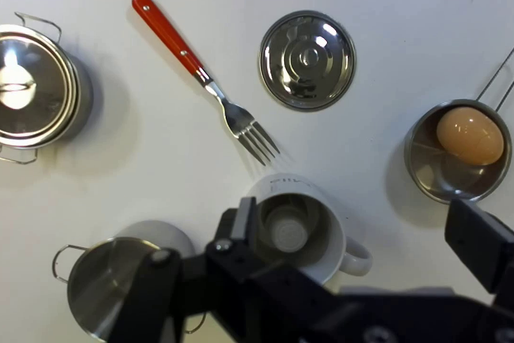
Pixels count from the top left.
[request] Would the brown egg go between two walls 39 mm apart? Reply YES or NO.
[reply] NO
